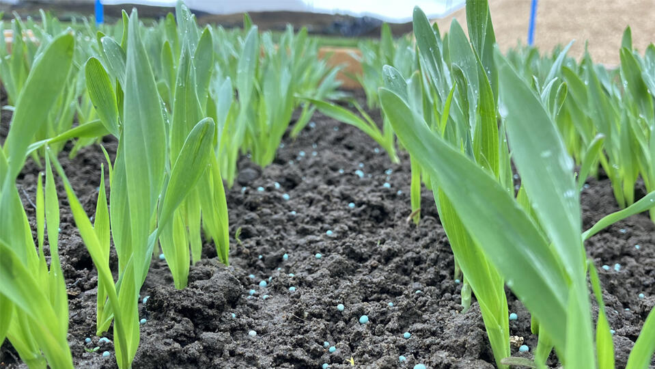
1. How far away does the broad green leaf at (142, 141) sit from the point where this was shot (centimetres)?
26.0 centimetres
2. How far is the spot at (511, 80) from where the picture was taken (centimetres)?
23.3 centimetres
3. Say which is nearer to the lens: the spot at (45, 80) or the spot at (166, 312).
The spot at (45, 80)
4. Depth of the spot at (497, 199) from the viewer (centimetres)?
23.7 centimetres
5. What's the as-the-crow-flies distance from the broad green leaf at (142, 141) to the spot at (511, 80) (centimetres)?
13.2 centimetres
